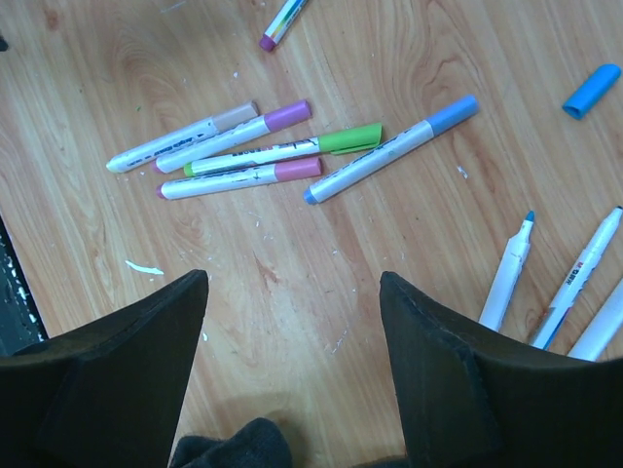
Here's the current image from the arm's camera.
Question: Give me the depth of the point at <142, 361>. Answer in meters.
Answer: 0.092 m or so.

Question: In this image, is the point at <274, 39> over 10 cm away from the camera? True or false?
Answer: True

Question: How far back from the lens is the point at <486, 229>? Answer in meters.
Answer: Approximately 0.242 m.

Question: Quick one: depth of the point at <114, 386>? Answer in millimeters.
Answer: 78 mm from the camera.

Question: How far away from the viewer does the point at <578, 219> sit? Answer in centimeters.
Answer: Its depth is about 23.1 cm.

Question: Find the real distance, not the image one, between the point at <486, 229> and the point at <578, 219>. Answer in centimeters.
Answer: They're about 5.4 cm apart.

